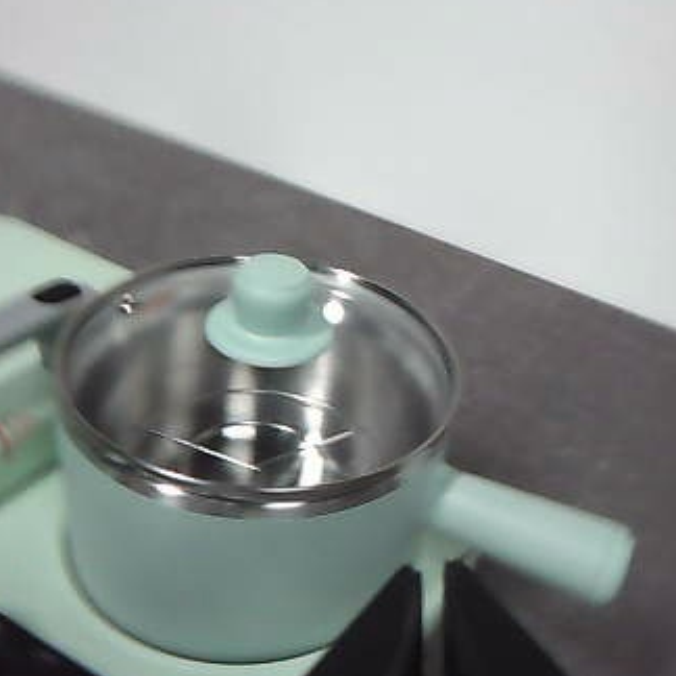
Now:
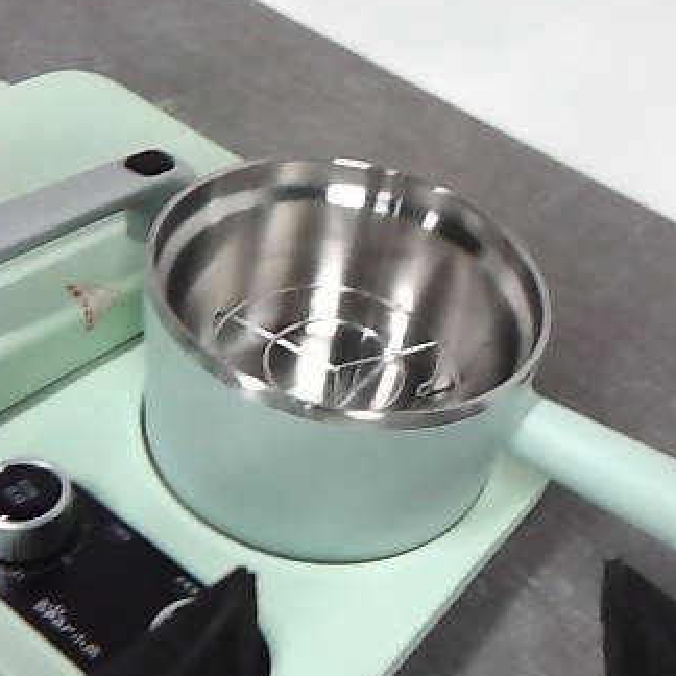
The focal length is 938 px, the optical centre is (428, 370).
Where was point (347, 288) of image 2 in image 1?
[260, 390]
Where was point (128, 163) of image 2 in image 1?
[35, 295]
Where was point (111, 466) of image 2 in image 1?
[34, 590]
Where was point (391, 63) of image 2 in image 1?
[296, 178]
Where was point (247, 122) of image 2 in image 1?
[159, 246]
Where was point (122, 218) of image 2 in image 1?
[33, 348]
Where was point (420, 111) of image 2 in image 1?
[328, 219]
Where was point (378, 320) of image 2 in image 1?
[294, 416]
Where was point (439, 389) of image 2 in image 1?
[357, 475]
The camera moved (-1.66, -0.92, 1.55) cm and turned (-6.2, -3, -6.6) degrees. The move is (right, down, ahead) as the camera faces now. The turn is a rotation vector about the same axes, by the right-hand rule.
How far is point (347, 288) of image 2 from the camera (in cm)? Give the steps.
Same point in image 1: (260, 390)
Lens distortion: small
Without the rotation = (260, 390) rotated by (6.2, 3, 6.6) degrees = (314, 272)
Parallax in x = 314 − 347 = -33 px
Pixels from centre = 314 − 428 = -114 px
Depth = (focal length × move right − pixels from centre × move ahead) / parallax = (938 × (-1.66) − (-114) × 1.55) / (-33) = (-1557.08 − (-176.7)) / (-33) = -1380.38 / (-33) = 41.8 cm
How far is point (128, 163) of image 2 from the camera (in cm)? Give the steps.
Same point in image 1: (35, 295)
Lens distortion: small
Without the rotation = (35, 295) rotated by (6.2, 3, 6.6) degrees = (102, 152)
Parallax in x = 102 − 128 = -26 px
Pixels from centre = 102 − 428 = -326 px
Depth = (focal length × move right − pixels from centre × move ahead) / parallax = (938 × (-1.66) − (-326) × 1.55) / (-26) = (-1557.08 − (-505.3)) / (-26) = -1051.78 / (-26) = 40.5 cm
